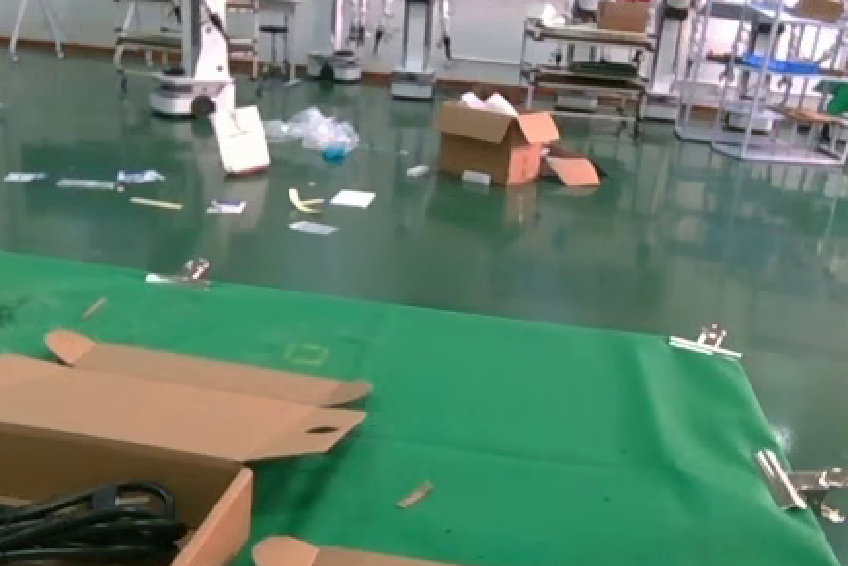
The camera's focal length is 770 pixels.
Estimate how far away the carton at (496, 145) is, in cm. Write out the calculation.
Physical span ~ 61.4 cm
Edges: (441, 138), (540, 151)
Apparent span = sqrt((540 - 441)**2 + (151 - 138)**2) = 100 px
Distance = focal length * physical span / apparent span = 770 * 61.4 / 100 = 472.8 cm
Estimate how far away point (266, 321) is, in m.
0.82
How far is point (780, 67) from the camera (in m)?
5.81
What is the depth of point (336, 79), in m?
6.95
